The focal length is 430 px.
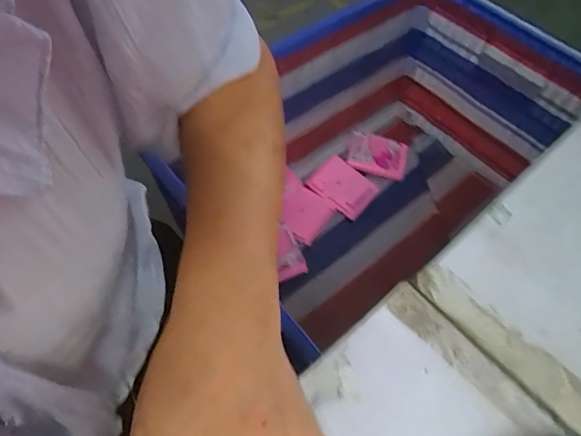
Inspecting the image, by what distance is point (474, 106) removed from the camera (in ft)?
3.595

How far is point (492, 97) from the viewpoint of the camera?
1024 mm

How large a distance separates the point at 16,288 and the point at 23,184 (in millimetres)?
50

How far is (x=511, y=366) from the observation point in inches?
11.58

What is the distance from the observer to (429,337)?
311mm

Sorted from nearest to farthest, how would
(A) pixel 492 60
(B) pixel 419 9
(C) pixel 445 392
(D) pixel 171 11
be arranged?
(D) pixel 171 11 → (C) pixel 445 392 → (A) pixel 492 60 → (B) pixel 419 9

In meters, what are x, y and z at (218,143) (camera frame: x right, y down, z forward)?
(-0.046, -0.049, 0.281)

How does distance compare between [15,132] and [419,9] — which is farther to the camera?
[419,9]

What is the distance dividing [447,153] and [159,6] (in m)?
1.147

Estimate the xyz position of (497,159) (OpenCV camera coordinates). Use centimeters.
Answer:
(55.8, -15.9, 113.2)

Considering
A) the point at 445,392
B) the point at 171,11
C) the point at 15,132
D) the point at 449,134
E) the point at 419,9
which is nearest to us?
the point at 15,132

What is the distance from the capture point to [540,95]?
0.903 m

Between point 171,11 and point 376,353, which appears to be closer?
point 171,11

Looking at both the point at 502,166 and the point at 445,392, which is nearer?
the point at 445,392

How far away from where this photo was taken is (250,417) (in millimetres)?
188

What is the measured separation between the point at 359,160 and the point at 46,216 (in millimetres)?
1084

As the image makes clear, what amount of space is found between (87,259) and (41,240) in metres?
0.031

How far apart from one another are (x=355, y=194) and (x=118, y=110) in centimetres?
93.1

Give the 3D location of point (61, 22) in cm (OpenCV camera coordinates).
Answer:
(-10.2, -8.7, 19.5)

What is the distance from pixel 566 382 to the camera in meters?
0.283

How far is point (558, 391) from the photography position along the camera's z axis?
28.1cm

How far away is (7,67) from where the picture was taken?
0.576 ft

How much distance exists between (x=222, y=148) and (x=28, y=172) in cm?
11.5
